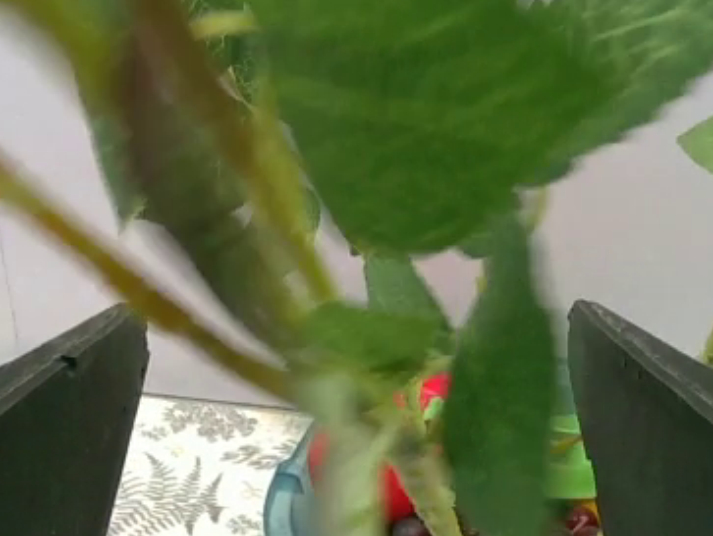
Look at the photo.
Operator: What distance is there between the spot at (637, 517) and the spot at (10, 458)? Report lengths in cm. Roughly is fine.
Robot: 9 centimeters
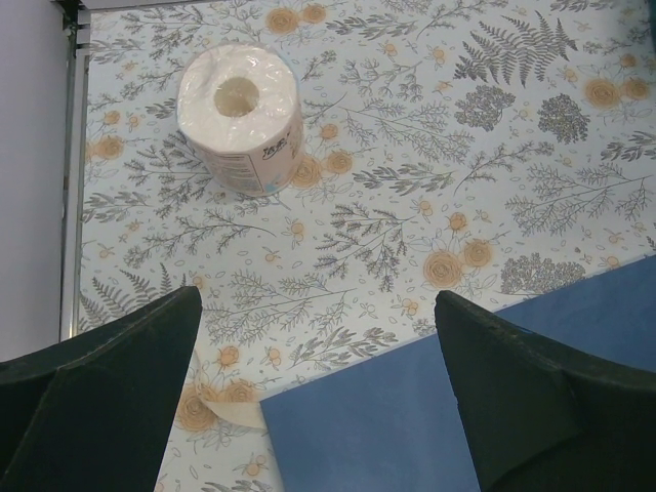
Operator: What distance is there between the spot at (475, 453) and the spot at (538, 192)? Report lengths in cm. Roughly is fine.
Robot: 39 centimeters
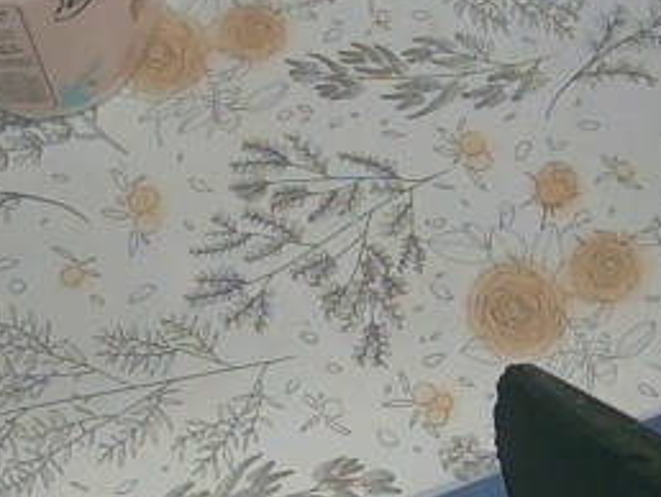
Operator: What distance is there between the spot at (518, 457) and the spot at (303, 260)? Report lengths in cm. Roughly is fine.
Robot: 27 centimeters
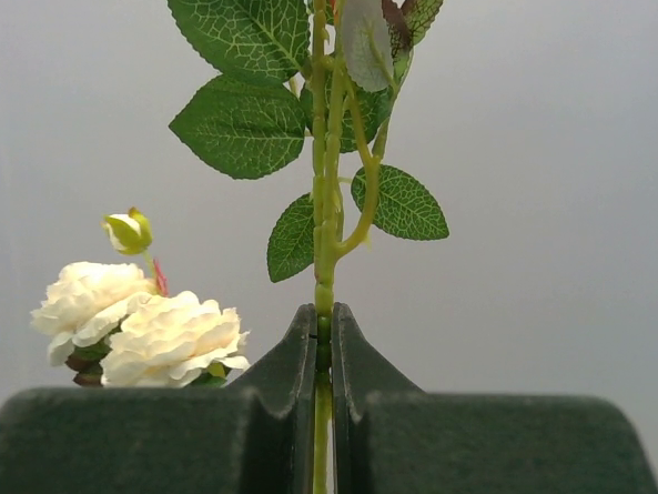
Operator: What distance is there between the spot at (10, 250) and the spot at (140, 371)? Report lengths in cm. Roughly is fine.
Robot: 48 centimeters
